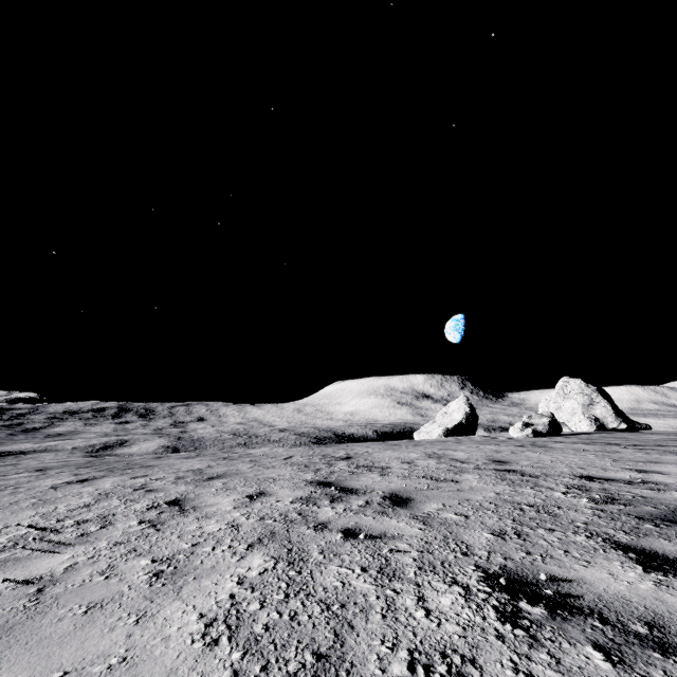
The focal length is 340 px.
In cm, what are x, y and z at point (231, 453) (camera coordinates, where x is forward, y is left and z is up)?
(1474, 468, -500)

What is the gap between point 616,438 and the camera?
13.7m

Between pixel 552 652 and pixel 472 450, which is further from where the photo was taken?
pixel 472 450

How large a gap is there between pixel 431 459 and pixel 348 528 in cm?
568

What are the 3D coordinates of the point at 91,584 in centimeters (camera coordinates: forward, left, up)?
(217, 159, -158)

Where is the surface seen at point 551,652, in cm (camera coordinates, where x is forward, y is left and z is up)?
(138, -87, -128)

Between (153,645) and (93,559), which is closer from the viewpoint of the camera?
(153,645)

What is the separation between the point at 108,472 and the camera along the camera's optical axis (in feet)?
27.3

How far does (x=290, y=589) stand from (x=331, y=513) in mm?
1628

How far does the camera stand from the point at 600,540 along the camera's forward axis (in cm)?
252

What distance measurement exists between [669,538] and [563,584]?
1348 mm

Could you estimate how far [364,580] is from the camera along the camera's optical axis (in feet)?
6.68

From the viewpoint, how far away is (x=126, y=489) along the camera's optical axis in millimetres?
5637

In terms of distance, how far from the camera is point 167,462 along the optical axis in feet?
34.4

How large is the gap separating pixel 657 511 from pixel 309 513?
334 centimetres

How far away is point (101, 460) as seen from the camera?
42.3 feet

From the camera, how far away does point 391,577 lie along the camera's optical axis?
205cm

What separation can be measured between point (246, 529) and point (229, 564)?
0.77m

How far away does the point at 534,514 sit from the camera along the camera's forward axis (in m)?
3.20

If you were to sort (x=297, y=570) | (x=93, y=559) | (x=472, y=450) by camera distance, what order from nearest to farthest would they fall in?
1. (x=297, y=570)
2. (x=93, y=559)
3. (x=472, y=450)

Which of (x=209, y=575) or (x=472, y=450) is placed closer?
(x=209, y=575)

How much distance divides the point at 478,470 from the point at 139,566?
5.36 m

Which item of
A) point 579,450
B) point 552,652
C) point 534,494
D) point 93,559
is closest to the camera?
point 552,652
